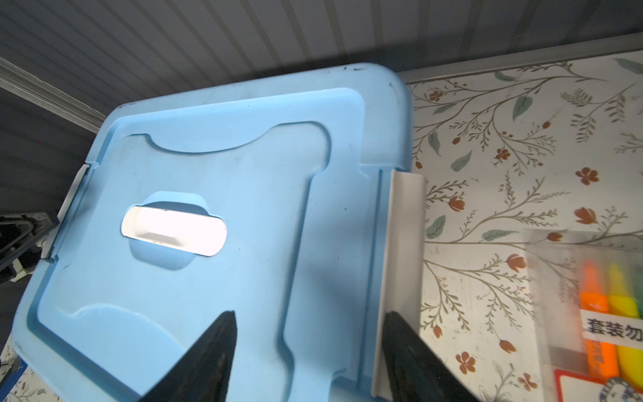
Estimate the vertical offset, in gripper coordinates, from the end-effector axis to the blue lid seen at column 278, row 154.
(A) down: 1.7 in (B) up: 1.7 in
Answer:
B
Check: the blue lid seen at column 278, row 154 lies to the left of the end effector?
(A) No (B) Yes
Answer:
B
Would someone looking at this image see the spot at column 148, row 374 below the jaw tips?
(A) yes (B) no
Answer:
A
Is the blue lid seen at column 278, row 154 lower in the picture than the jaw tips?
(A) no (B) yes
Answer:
A
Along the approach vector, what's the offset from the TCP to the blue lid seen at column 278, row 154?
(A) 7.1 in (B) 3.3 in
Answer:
B
